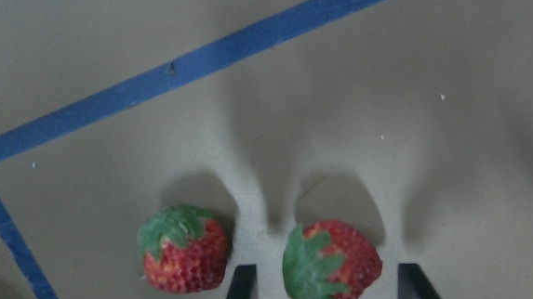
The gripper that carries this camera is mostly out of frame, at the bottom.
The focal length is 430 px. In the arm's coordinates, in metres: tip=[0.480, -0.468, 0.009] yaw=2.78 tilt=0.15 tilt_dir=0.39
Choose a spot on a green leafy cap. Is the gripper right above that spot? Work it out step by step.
Green leafy cap: at (308, 268)
Spot straight below the gripper: (327, 288)
Error right in the image: about -0.006 m
Error up in the image: about 0.015 m
Image right, in the arm's axes = (cos(yaw), sin(yaw)) = (cos(2.78), sin(2.78)) = (-0.935, 0.354)
Image up, in the arm's axes = (-sin(yaw), cos(yaw)) = (-0.354, -0.935)
Move = error right * image right + error up * image up = -0.006 * (-0.935, 0.354) + 0.015 * (-0.354, -0.935) = (0.000, -0.016) m
New position = tip + move = (0.480, -0.468) + (0.000, -0.016) = (0.480, -0.484) m
Length of the move = sqrt(0.000^2 + (-0.016)^2) = 0.016 m
Lined up (within 0.02 m)? 0.016 < 0.02, so yes
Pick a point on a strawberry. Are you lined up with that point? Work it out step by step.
Strawberry: at (182, 242)
Spot straight below the gripper: (327, 288)
Error right in the image: about -0.049 m
Error up in the image: about 0.022 m
Image right, in the arm's axes = (cos(yaw), sin(yaw)) = (cos(2.78), sin(2.78)) = (-0.935, 0.354)
Image up, in the arm's axes = (-sin(yaw), cos(yaw)) = (-0.354, -0.935)
Move = error right * image right + error up * image up = -0.049 * (-0.935, 0.354) + 0.022 * (-0.354, -0.935) = (0.038, -0.038) m
New position = tip + move = (0.480, -0.468) + (0.038, -0.038) = (0.518, -0.506) m
Length of the move = sqrt(0.038^2 + (-0.038)^2) = 0.054 m
Lined up (within 0.02 m)? 0.054 >= 0.02, so no
